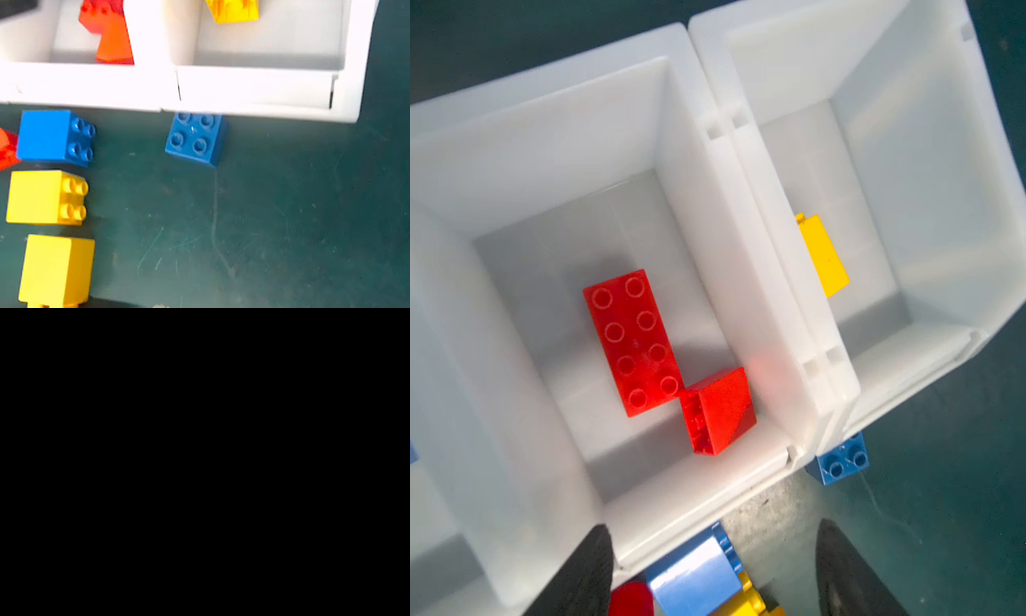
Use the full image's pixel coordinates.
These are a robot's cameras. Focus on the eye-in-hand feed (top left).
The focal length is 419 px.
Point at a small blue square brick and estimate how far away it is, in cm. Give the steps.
Location: (196, 136)
Opposite edges: (171, 129), (221, 143)
Span in the image = √((221 − 171)² + (143 − 129)²) = 52 px
Actual span ≈ 3.5 cm
Distance from the camera = focal length × actual span ÷ span in the image = 419 × 3.5 ÷ 52 = 28.2 cm
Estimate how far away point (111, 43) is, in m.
0.296
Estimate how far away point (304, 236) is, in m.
0.258
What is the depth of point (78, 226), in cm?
29.9
